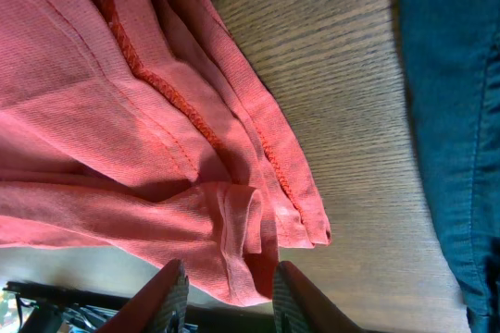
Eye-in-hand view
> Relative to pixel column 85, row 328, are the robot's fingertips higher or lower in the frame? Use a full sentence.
In the frame, the robot's fingertips appear higher than pixel column 85, row 328.
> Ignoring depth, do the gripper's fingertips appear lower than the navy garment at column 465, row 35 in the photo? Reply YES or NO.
YES.
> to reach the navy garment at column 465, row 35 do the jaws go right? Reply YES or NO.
YES
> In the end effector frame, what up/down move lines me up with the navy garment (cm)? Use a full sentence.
In the eye-in-hand camera, the up/down gap between the gripper's aim and the navy garment is 7.0 cm up.
